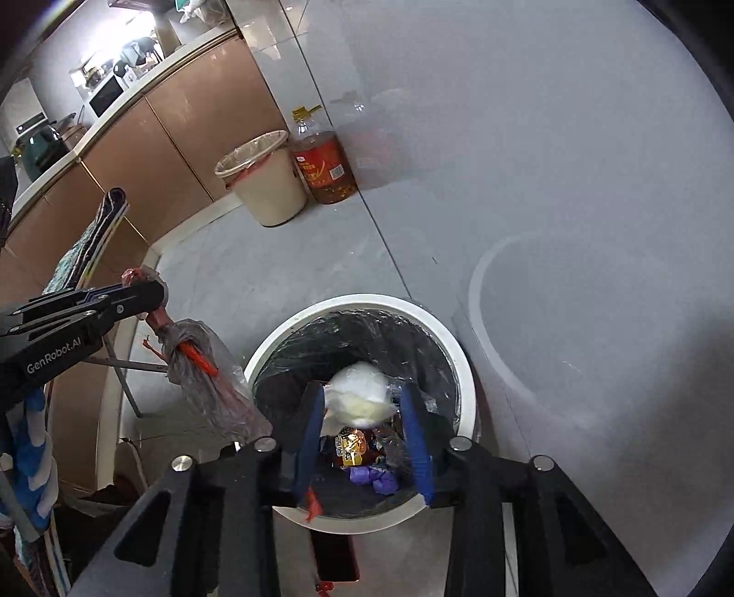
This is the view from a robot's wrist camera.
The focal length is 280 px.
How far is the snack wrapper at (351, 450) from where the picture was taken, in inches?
Approximately 13.0in.
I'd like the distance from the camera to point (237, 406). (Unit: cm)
Looks like 14.9cm.
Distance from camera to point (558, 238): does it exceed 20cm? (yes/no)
No.
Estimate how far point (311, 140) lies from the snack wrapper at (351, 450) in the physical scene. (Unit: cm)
Roughly 84.4cm in a straight line.
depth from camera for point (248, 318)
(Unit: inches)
I'd say 28.9in.
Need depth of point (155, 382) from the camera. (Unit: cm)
Around 71.4cm.
